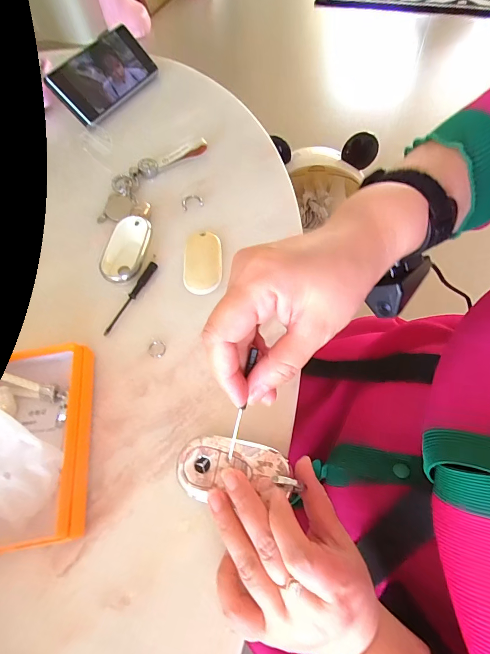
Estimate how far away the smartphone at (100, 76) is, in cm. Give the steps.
Edge pixels: (64, 104), (141, 45)
Actual size across the view ≈ 14.2 cm
Size in pixels = sqrt((141 - 64)^2 + (104 - 45)^2) = 97 px
Focal length ≈ 330 px
Distance = focal length * actual size / size in pixels = 330 * 14.2 / 97 = 48.3 cm
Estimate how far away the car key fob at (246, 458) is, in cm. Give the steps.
Edge pixels: (178, 480), (287, 459)
Actual size across the view ≈ 8.0 cm
Size in pixels = sqrt((287 - 178)^2 + (480 - 459)^2) = 111 px
Distance = focal length * actual size / size in pixels = 330 * 8.0 / 111 = 23.8 cm
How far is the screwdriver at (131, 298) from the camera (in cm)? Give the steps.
Edge pixels: (155, 262), (105, 336)
Actual size across the view ≈ 8.8 cm
Size in pixels = sqrt((155 - 105)^2 + (336 - 262)^2) = 89 px
Distance = focal length * actual size / size in pixels = 330 * 8.8 / 89 = 32.6 cm
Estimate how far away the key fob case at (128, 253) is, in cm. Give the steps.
Edge pixels: (140, 216), (113, 283)
Actual size across the view ≈ 7.7 cm
Size in pixels = sqrt((140 - 113)^2 + (283 - 216)^2) = 72 px
Distance = focal length * actual size / size in pixels = 330 * 7.7 / 72 = 35.3 cm
